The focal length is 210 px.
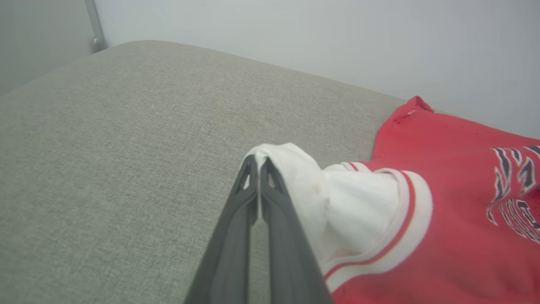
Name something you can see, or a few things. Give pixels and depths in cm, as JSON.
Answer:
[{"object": "pale wall", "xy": [296, 31], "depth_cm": 53.4}]

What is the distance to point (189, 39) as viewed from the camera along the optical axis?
594mm

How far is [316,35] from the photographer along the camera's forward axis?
533 mm

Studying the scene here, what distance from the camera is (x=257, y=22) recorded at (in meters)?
0.534

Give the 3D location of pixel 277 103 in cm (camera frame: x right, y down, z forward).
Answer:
(1.0, -6.7, 28.7)

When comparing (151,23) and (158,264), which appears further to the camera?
(151,23)

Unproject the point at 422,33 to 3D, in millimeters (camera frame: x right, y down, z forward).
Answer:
(370, -287, 489)

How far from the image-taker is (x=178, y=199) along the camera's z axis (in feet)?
0.544

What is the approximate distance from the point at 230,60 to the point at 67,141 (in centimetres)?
28.9

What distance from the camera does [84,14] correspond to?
0.551 m

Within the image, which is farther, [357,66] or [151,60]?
[357,66]

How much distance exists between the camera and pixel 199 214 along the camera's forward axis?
161 millimetres

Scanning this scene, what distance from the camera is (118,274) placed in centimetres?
12.9

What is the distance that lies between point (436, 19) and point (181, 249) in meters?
0.669

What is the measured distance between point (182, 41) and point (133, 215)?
1.984ft

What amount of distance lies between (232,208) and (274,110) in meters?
0.216

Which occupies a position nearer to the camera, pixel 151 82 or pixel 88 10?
pixel 151 82

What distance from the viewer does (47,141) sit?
0.595ft
